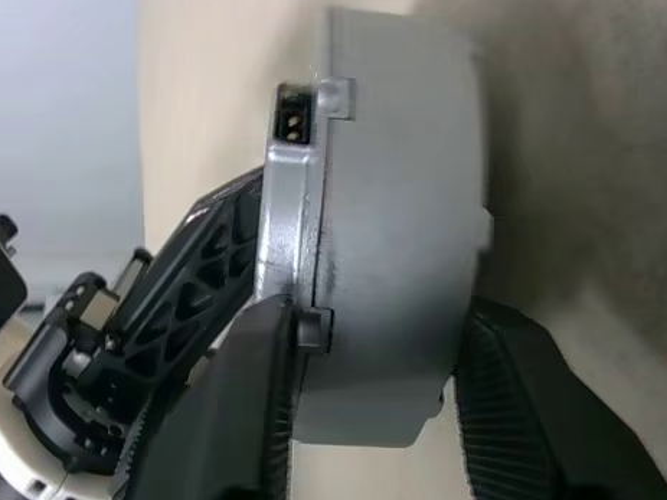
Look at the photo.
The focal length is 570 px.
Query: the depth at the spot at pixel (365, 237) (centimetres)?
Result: 8
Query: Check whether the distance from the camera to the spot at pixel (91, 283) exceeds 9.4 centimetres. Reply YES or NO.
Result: YES
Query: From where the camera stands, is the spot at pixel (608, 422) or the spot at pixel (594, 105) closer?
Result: spot at pixel (608, 422)
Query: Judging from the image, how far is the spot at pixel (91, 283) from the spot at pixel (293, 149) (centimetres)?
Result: 11
